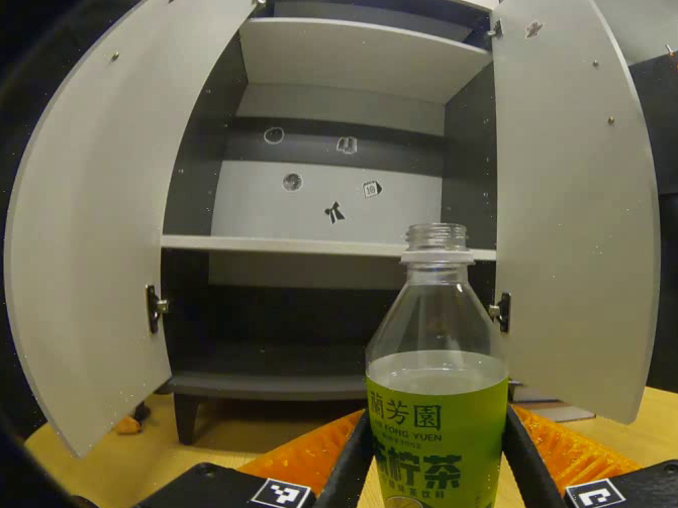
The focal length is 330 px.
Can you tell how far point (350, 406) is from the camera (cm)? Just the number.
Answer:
52
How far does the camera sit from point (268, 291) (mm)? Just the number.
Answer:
605
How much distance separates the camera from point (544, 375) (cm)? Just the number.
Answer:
29
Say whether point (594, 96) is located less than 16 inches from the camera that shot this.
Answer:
Yes
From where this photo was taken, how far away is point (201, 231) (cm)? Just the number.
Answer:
54
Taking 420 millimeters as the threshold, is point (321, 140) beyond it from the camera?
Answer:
Yes
